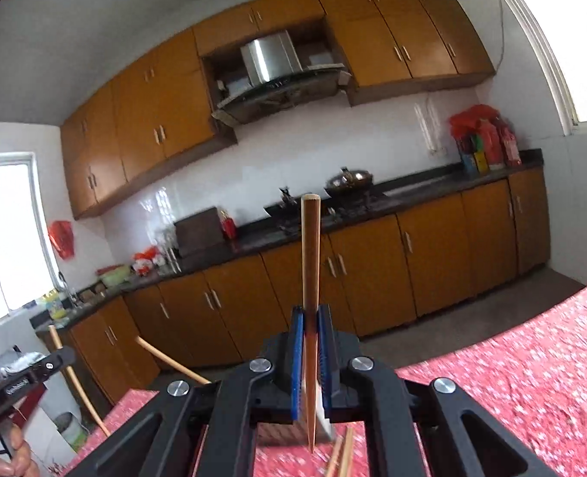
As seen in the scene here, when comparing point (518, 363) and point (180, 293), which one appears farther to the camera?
point (180, 293)

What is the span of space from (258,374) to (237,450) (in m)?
0.029

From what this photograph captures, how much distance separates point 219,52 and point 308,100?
73.0 cm

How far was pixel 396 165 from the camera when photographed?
1761mm

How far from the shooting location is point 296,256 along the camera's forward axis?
139.3 centimetres

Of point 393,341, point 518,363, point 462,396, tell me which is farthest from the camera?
point 393,341

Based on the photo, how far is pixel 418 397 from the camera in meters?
0.063

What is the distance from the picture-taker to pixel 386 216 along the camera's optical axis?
130.1 cm

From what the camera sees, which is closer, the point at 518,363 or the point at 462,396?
the point at 462,396

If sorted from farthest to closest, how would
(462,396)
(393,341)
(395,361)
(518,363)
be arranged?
1. (393,341)
2. (395,361)
3. (518,363)
4. (462,396)

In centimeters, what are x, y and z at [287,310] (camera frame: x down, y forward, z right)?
(40.3, 146.3, -3.9)

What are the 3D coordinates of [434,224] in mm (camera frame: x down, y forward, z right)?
(-77, 1277, 750)

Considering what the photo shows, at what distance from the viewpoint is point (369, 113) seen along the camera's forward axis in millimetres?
1716

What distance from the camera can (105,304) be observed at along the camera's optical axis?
1.420m

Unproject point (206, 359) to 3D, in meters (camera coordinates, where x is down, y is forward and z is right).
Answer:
(0.817, 1.613, -0.608)

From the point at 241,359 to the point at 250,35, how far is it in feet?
6.951

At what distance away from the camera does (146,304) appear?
5.183ft

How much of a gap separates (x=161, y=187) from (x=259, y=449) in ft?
6.985

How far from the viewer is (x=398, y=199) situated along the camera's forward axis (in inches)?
55.77

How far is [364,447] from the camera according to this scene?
0.270 m

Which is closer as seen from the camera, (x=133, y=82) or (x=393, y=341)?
(x=393, y=341)

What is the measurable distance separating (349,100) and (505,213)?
131.0 cm

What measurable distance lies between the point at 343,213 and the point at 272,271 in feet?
1.638
